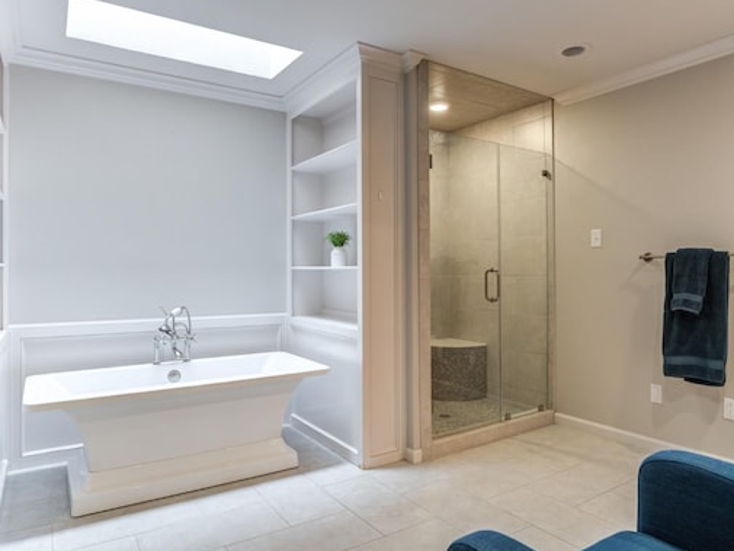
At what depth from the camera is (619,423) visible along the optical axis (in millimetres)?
3484

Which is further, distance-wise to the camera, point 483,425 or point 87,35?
point 483,425

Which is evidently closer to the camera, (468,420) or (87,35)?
(87,35)

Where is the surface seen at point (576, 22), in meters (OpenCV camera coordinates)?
(1.09, -1.31, 2.66)

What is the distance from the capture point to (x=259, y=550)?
2.19 metres

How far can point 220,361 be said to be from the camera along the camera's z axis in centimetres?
346

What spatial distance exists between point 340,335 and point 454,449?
103 centimetres

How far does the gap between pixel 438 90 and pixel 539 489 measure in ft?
8.10

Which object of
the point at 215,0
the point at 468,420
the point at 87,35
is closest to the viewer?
the point at 215,0

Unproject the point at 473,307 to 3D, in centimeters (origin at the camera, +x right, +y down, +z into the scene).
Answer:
(74, 22, 358)

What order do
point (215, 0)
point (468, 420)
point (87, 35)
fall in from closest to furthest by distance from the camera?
1. point (215, 0)
2. point (87, 35)
3. point (468, 420)

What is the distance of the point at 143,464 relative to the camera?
2.71 metres

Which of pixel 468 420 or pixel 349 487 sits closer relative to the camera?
pixel 349 487

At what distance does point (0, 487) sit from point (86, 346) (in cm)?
87

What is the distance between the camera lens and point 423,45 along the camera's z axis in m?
2.97

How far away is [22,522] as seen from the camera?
7.96 feet

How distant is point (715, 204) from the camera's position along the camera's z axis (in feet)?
9.72

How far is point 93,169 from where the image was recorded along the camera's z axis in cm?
329

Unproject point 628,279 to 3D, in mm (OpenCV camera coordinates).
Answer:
(1729, 28, 3407)

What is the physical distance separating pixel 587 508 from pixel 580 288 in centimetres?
163

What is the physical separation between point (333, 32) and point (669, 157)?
7.12ft

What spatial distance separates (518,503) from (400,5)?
8.29ft

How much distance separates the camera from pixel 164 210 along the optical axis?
352 cm
